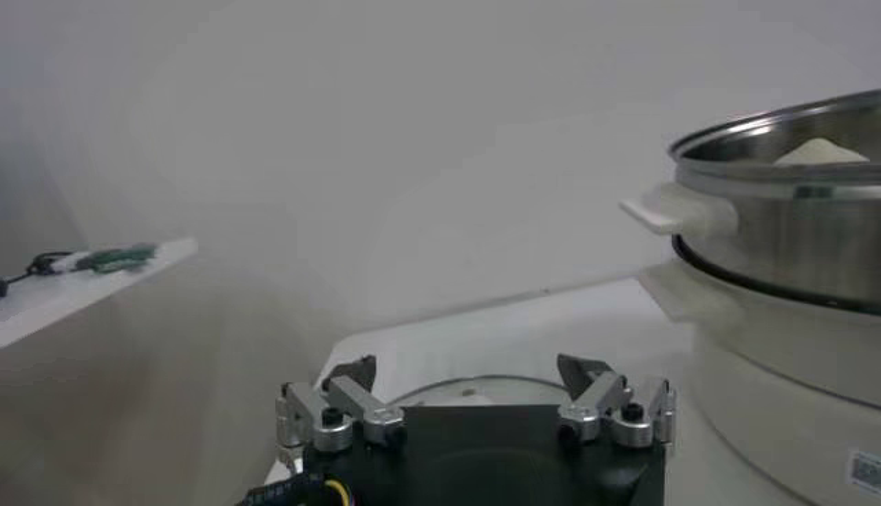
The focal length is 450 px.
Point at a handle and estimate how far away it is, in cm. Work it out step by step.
Position in the image: (671, 209)
Opposite edges: (621, 207), (735, 211)
Span in pixels = √((735 − 621)² + (211 − 207)²) = 114 px
Real span ≈ 7.5 cm
Depth = focal length × real span / span in pixels = 450 × 7.5 / 114 = 29.6 cm
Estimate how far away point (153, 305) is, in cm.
67.9
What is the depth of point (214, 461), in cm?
75.9
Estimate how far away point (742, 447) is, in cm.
31.2
